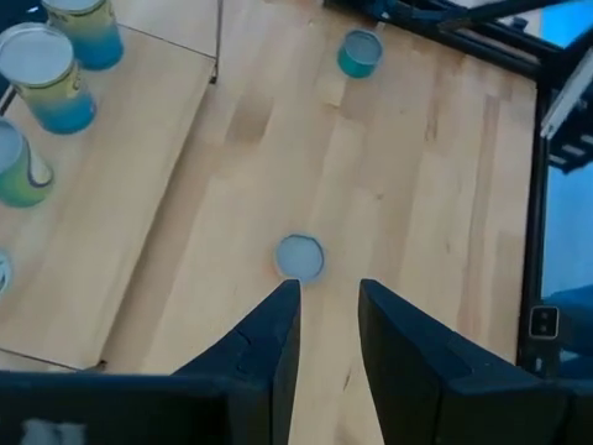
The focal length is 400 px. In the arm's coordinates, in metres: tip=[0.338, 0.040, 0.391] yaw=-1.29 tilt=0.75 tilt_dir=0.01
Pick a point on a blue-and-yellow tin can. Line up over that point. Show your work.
Blue-and-yellow tin can: at (82, 17)
Where the gripper would land: (222, 360)
Gap right in the picture ≈ -0.175 m
Gap up in the picture ≈ 0.328 m
Picture right, in the arm's axes = (cos(yaw), sin(yaw)) = (cos(-1.29), sin(-1.29)) = (0.277, -0.961)
Picture up, in the arm's axes = (-sin(yaw), cos(yaw)) = (0.961, 0.277)
Move = gap right × picture right + gap up × picture up = -0.175 × (0.277, -0.961) + 0.328 × (0.961, 0.277) = (0.267, 0.259) m
Goal = tip + move = (0.338, 0.040) + (0.267, 0.259) = (0.605, 0.299) m
Distance to move = √(0.267² + 0.259²) = 0.372 m
Lined up before moving (within 0.02 m)? 0.372 ≥ 0.02, so no
